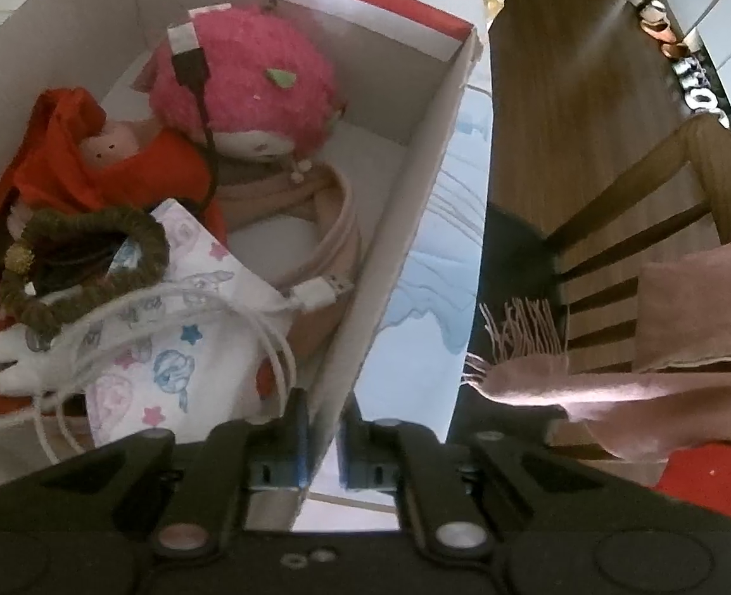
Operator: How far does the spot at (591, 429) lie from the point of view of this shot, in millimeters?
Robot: 495 millimeters
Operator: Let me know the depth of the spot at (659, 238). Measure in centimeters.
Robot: 49.9 centimeters
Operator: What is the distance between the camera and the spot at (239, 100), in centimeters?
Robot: 18.3 centimeters
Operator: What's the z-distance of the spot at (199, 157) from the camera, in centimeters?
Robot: 20.0 centimeters
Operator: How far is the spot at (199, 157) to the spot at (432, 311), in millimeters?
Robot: 146 millimeters
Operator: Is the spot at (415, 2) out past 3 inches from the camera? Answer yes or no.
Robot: yes
